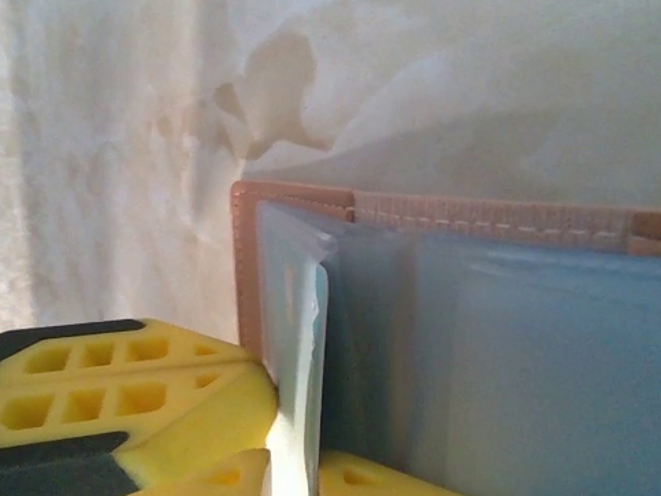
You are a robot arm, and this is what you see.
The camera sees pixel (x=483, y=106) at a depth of 89 mm.
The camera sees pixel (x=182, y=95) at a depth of 157 mm.
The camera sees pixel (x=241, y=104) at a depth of 137 mm.
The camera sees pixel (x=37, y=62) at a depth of 253 mm.
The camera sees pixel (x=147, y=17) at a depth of 166 mm.
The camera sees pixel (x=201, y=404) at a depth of 107 mm.
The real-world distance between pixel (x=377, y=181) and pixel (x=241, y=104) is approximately 49 mm.
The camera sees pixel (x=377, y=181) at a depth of 107 mm.
